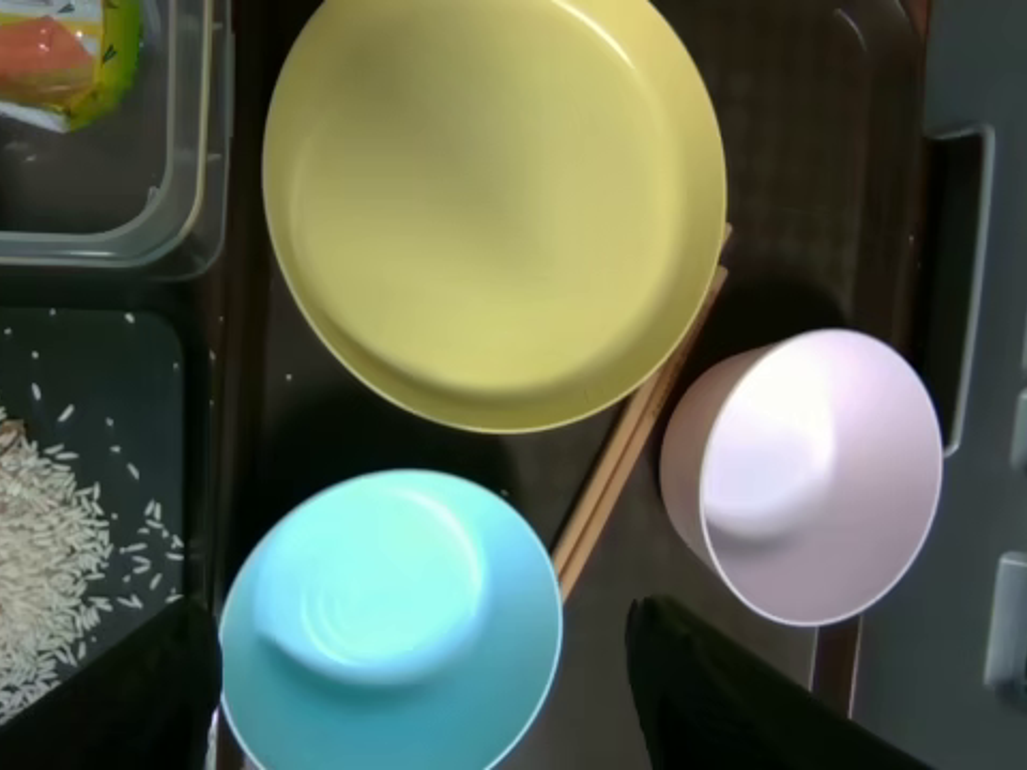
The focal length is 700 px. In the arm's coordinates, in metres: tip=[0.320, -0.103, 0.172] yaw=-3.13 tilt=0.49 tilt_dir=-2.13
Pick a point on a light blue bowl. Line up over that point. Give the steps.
Light blue bowl: pixel (392, 632)
Where the gripper would land: (286, 451)
Error right in the image ~ 0.042 m
Error up in the image ~ -0.073 m
Image right, in the arm's axes = (cos(yaw), sin(yaw)) = (cos(-3.13), sin(-3.13)) = (-1.000, -0.012)
Image up, in the arm's axes = (-sin(yaw), cos(yaw)) = (0.012, -1.000)
Move = error right * image right + error up * image up = 0.042 * (-1.000, -0.012) + (-0.073) * (0.012, -1.000) = (-0.043, 0.072) m
Target = tip + move = (0.320, -0.103) + (-0.043, 0.072) = (0.277, -0.031) m
Distance to move = sqrt((-0.043)**2 + 0.072**2) = 0.084 m
Lined up already (within 0.02 m)? 0.084 >= 0.02, so no
